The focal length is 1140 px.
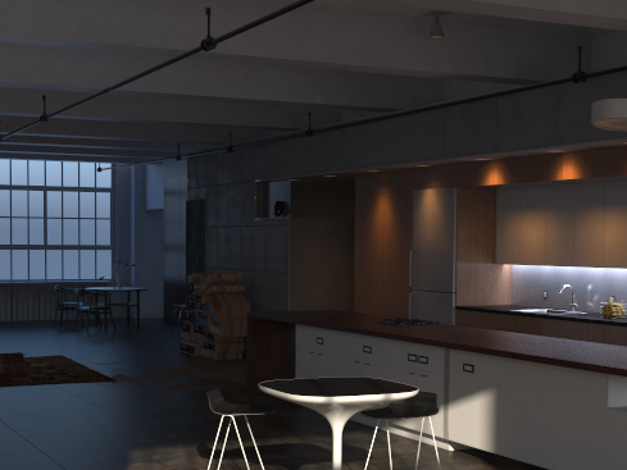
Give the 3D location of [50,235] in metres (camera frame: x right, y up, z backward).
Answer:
(-5.93, -0.01, -25.72)

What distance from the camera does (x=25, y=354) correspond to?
58.1 feet

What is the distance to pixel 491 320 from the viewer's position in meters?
12.7

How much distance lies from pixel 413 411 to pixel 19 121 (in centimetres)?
1237

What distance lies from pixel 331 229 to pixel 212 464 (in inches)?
316

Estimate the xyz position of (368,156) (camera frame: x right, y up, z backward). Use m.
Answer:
(0.69, 0.97, -14.30)

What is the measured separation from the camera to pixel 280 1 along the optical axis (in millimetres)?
10503

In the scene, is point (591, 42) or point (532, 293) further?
point (532, 293)

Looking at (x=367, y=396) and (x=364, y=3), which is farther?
(x=364, y=3)

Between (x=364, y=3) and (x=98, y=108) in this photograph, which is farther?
(x=98, y=108)

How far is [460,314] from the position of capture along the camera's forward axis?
43.5 feet

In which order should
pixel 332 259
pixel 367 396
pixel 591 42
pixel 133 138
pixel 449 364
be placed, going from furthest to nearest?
1. pixel 133 138
2. pixel 332 259
3. pixel 591 42
4. pixel 449 364
5. pixel 367 396

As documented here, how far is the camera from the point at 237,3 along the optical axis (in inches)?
408

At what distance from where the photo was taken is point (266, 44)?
1050cm

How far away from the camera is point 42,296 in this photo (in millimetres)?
25288

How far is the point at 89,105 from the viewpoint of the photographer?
616 inches

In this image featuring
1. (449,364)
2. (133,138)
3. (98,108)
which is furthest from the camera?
(133,138)

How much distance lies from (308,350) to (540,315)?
2474mm

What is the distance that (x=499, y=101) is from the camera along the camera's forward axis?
11.8 meters

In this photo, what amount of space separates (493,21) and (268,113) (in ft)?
19.7

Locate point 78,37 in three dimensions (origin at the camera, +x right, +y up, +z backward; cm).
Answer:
(-198, 166, -975)

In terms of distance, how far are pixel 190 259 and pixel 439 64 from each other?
31.8 ft

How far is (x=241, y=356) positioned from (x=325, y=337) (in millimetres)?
5703
